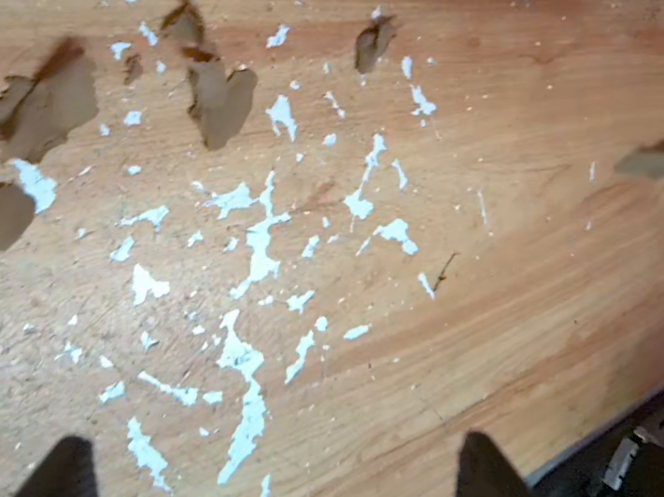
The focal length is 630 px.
Of the surface at (576, 12) and the surface at (52, 368), the camera is farther from the surface at (576, 12).
Measured from the camera, the surface at (398, 181) is 29.8 cm away.
Of the surface at (148, 327) and the surface at (397, 196), the one nearer the lens is the surface at (148, 327).
From where the picture was taken, the surface at (619, 292) is about 47.0 cm away.
